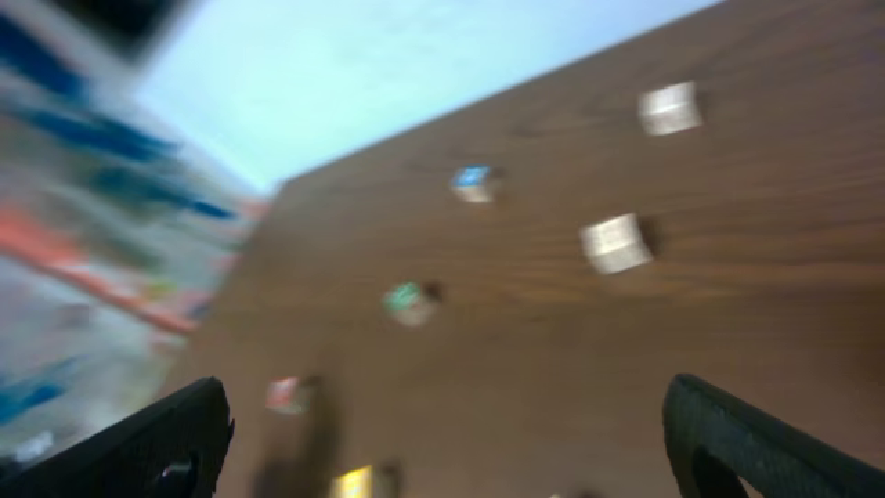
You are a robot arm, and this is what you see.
**Question:** Which answer, left or right, is the mistaken side of the gripper where the cube near (668, 108) sits in the camera view?
A: right B: left
**Answer:** B: left

**Question:** A stop to keep the cube near (668, 108) from being dragged toward the gripper should go on which side of the cube near (668, 108), left or right, in the camera's view?
A: left B: right
**Answer:** A: left

**Question:** To crop the block near (474, 184) out of the photo while keeping the cube near (668, 108), which edge should you trim from: bottom or top?
A: bottom B: top
**Answer:** A: bottom

